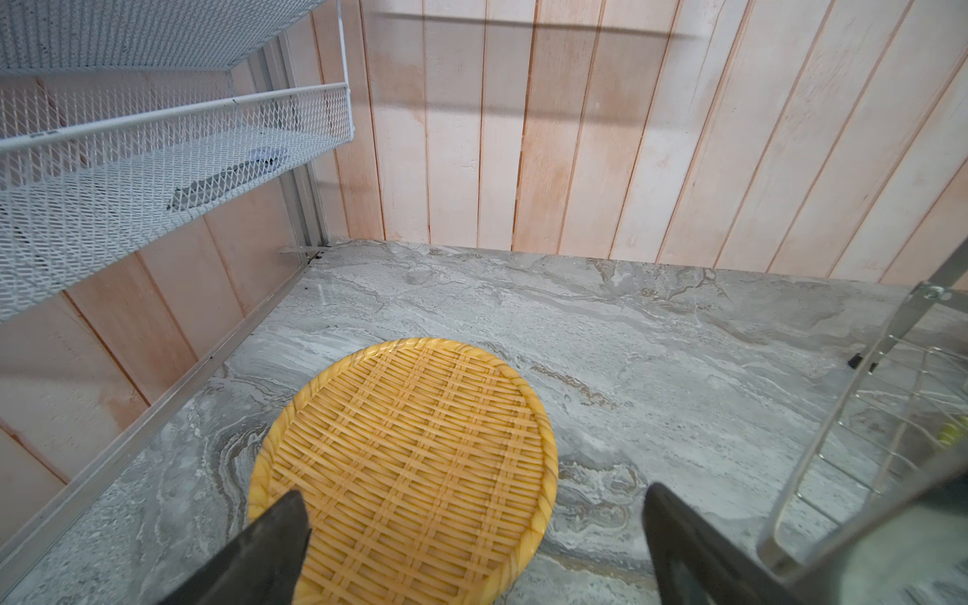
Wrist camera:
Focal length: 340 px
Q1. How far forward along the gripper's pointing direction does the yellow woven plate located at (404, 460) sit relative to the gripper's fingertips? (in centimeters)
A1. 9.3 centimetres

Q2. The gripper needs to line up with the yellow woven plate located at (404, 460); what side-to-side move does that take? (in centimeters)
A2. Left by 4.2 centimetres

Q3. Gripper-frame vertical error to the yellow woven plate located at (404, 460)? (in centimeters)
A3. Down by 8.7 centimetres

